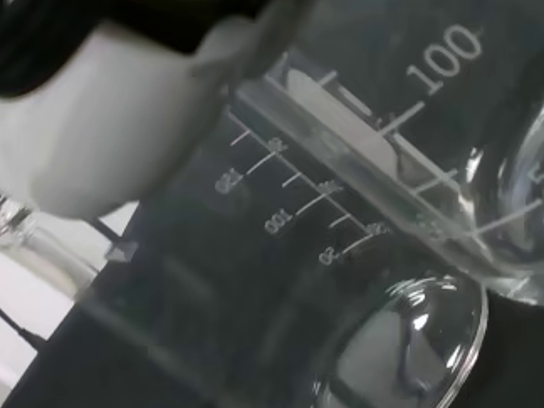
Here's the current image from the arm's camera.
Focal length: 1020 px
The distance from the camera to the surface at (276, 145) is 0.248 m.
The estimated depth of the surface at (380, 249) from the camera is 0.259 m.
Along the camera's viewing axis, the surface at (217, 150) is 0.254 m out.
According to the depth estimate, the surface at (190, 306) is 0.232 m from the camera.
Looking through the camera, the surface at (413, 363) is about 0.237 m away.
